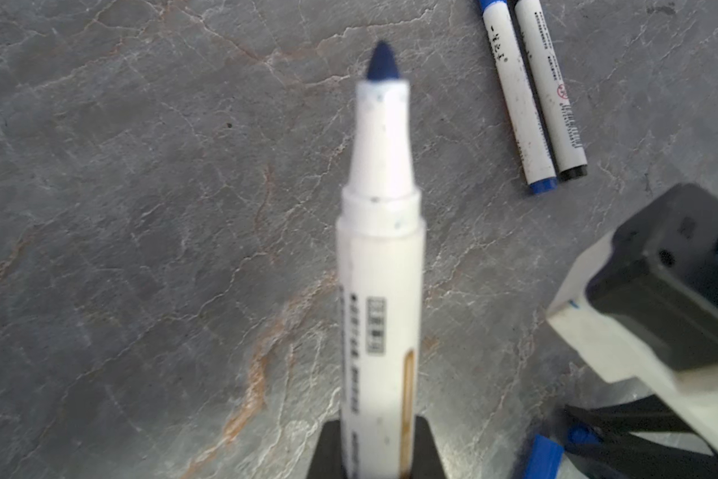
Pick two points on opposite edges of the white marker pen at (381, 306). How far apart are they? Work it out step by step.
Physical span ≈ 1.2 cm
Edge pixels: (341, 306), (421, 306)
Apparent span = 421 − 341 = 80 px
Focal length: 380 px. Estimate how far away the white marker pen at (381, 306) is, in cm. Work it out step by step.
Depth = focal length × physical span ÷ apparent span = 380 × 1.2 ÷ 80 = 5.7 cm
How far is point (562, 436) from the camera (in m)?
0.194
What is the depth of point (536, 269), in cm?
20.7
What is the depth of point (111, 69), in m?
0.171
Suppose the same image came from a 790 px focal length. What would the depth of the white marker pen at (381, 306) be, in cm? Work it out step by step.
Depth = focal length × physical span ÷ apparent span = 790 × 1.2 ÷ 80 = 11.8 cm
